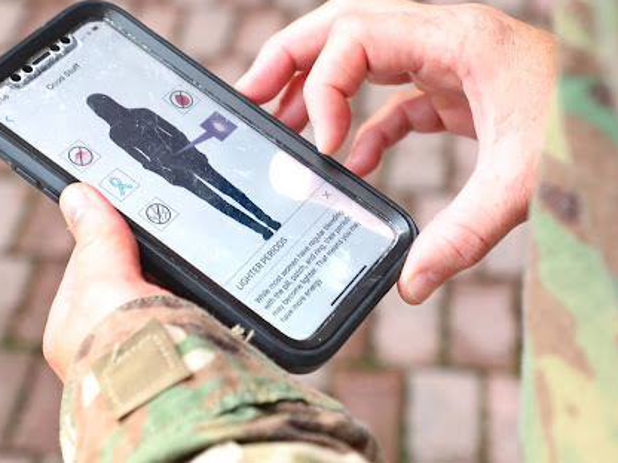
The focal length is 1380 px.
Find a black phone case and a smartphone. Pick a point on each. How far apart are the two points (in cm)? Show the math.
Black phone case: pixel (147, 241), depth: about 41.7 cm
Smartphone: pixel (192, 180), depth: about 44.0 cm
Gap in the image plane: about 2.2 cm
Depth gap = 44.0 - 41.7 = 2.3 cm
Straight-line distance = sqrt(gap in the image plane^2 + depth gap^2) = sqrt(2.2^2 + 2.3^2) = 3.2 cm
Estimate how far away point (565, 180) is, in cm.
30.0
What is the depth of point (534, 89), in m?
0.414
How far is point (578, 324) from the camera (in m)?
0.307
